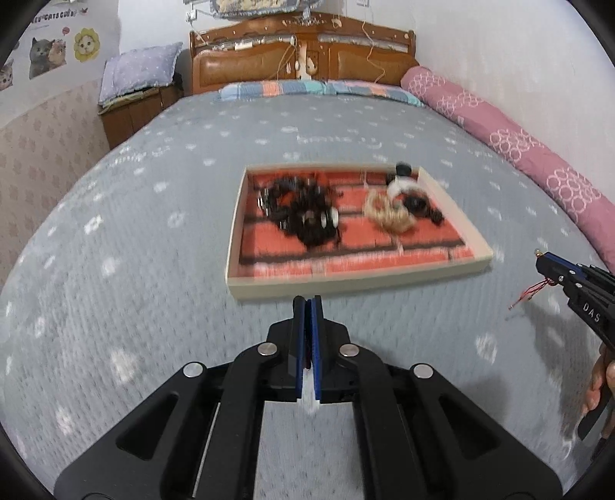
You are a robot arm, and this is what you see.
Prompt: How far off is the shallow cream tray at pixel x=346, y=283 from whoever took this picture? Tell me briefly. Not visible? Then just say "can't see it".
Response: Looking through the camera, the shallow cream tray at pixel x=346, y=283 is about 0.230 metres away.

